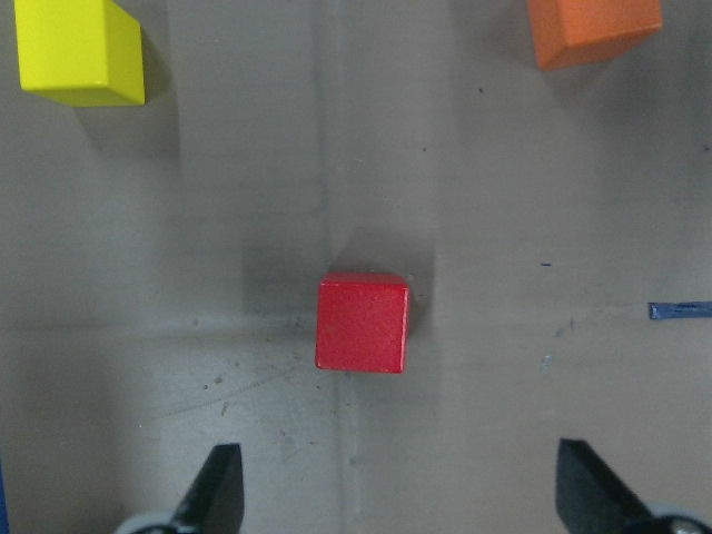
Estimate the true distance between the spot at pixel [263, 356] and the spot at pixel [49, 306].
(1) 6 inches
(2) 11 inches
1
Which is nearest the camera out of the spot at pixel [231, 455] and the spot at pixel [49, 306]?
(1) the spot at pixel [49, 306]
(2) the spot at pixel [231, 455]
2
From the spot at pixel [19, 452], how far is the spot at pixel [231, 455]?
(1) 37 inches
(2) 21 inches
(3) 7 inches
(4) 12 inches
4
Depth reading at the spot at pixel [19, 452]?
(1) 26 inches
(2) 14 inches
2
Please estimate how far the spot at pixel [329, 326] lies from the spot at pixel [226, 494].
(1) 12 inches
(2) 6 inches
2
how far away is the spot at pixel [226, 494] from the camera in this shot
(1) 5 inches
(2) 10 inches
1
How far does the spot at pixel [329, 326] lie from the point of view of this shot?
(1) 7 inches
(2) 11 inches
2
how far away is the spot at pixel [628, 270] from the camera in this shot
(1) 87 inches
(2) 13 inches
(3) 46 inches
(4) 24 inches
2
